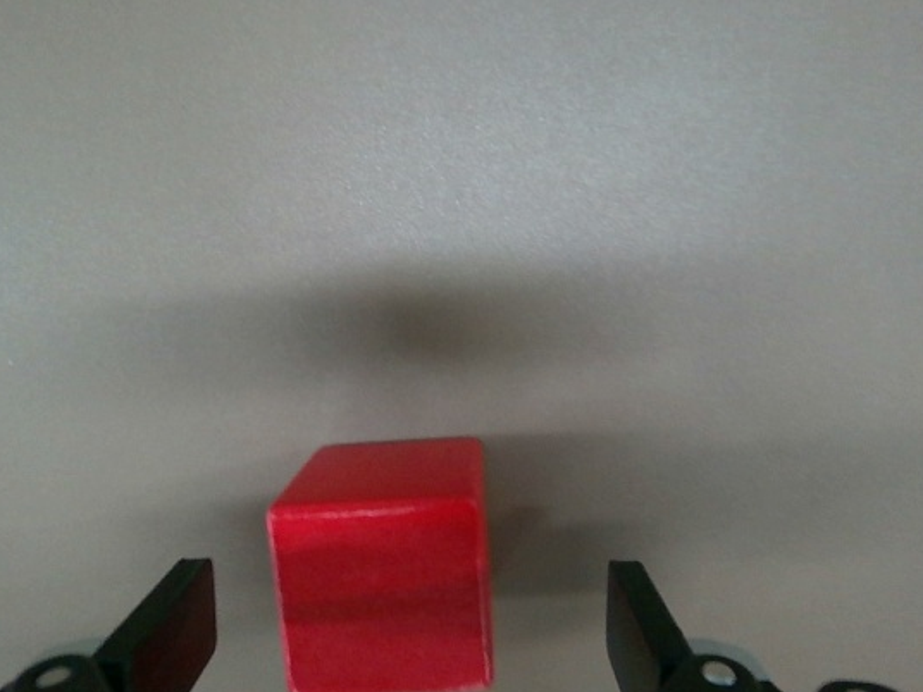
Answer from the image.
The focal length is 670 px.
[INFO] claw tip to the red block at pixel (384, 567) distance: 0.5 in
